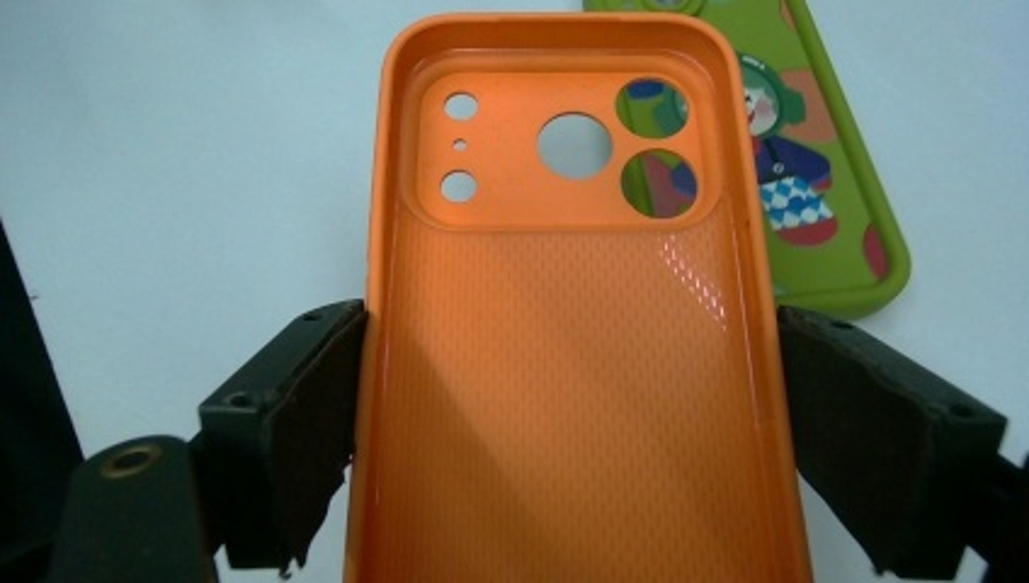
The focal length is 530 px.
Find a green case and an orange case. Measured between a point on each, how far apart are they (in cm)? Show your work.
Green case: pixel (838, 248), depth ≈ 15.1 cm
Orange case: pixel (576, 453), depth ≈ 8.6 cm
Gap in the image plane ≈ 9.2 cm
Depth gap = 15.1 - 8.6 = 6.5 cm
Total distance = √(gap in the image plane² + depth gap²) = √(9.2² + 6.5²) = 11.3 cm
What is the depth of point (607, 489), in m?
0.08
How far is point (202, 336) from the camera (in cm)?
16.6
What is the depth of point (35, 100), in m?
0.21
